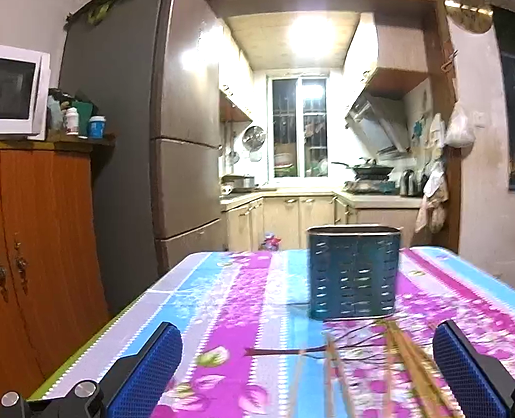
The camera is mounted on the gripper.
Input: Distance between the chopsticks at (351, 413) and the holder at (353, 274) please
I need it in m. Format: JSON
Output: {"result_m": 0.23}
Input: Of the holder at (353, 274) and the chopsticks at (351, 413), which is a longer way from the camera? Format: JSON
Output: {"result": "holder"}
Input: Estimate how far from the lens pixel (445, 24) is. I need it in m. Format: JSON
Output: {"result_m": 1.37}
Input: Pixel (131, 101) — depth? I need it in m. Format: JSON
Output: {"result_m": 1.04}
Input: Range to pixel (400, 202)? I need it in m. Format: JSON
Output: {"result_m": 1.79}
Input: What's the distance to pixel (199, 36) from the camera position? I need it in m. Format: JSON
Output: {"result_m": 1.20}
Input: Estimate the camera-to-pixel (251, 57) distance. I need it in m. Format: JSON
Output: {"result_m": 3.26}
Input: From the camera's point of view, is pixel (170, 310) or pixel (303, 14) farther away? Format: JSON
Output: {"result": "pixel (303, 14)"}
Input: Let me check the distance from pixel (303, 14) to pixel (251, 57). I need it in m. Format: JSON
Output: {"result_m": 1.11}
